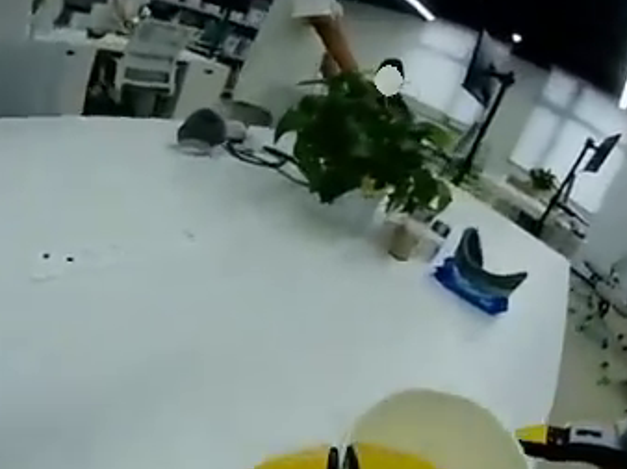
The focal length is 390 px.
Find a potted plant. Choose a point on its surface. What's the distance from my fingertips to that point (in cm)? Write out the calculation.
Where the fingertips would meet: pixel (329, 411), depth ≈ 12.4 cm
Potted plant: pixel (362, 145), depth ≈ 69.0 cm
Forward = object depth − fingertip depth = 69.0 − 12.4 = 56.6 cm
Right of the fingertips ≈ 4.8 cm
Down from the fingertips ≈ -25.9 cm
Distance = √(forward² + right² + down²) = √(56.6² + 4.8² + (-25.9)²) = 62.4 cm
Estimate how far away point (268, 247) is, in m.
0.647
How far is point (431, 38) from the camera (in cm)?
519.7
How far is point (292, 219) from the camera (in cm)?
78.0
